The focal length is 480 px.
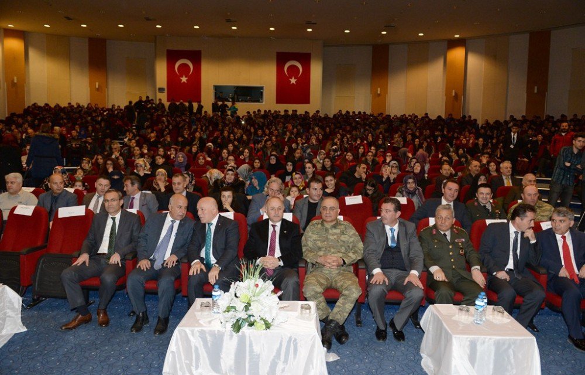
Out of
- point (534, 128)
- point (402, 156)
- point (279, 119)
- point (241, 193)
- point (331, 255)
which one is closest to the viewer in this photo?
point (331, 255)

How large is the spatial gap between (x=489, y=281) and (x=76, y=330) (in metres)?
3.74

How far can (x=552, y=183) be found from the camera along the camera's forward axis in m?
7.02

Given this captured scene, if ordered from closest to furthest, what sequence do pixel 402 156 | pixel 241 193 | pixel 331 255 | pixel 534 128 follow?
pixel 331 255
pixel 241 193
pixel 402 156
pixel 534 128

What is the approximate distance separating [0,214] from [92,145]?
7.72 meters

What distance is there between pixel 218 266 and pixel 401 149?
877cm

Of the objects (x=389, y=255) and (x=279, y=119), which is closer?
(x=389, y=255)

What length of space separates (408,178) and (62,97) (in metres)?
19.8

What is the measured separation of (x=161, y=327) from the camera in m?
4.23

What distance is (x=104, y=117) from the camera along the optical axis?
17562mm

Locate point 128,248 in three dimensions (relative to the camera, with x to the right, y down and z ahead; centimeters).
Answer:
(-160, 59, 472)

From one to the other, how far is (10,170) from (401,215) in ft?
22.7

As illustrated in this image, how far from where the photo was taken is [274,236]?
472cm

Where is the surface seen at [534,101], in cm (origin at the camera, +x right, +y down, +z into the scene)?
(915, -323, 1816)

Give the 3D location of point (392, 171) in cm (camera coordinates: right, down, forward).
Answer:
(166, -27, 794)

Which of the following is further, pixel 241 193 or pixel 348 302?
pixel 241 193

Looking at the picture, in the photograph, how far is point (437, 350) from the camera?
345 cm

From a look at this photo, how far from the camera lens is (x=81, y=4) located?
14852 mm

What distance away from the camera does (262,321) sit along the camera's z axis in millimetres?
3111

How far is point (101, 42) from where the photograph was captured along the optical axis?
22438 mm

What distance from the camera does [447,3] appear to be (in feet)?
44.7

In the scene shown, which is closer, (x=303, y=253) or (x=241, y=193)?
(x=303, y=253)

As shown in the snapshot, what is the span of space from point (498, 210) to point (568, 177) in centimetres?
186
